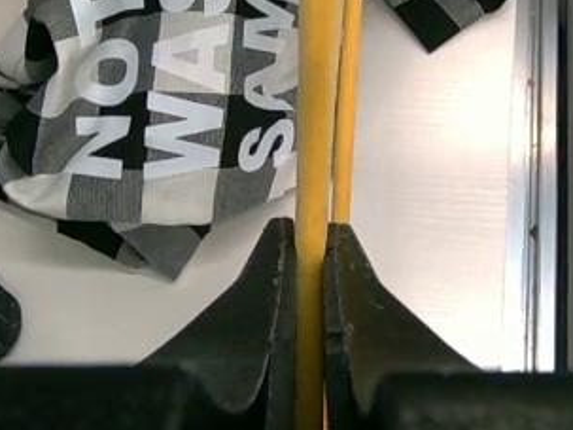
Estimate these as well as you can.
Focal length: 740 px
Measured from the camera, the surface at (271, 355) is 0.08 meters away.
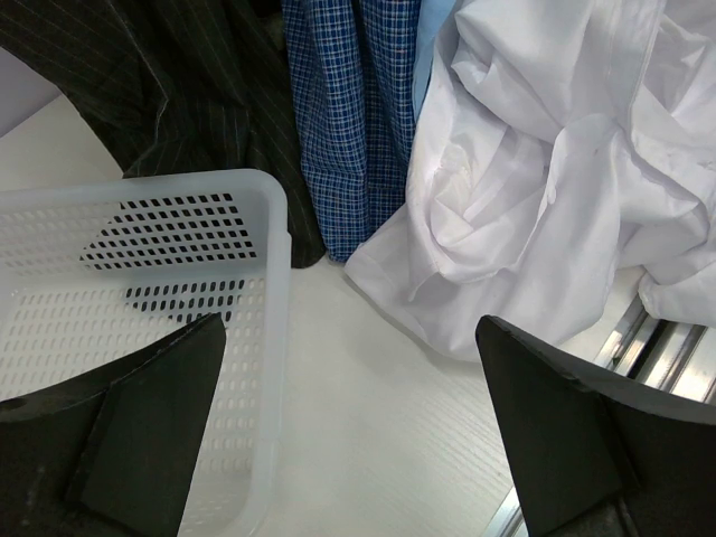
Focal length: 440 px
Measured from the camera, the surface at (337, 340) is 0.38 meters away.
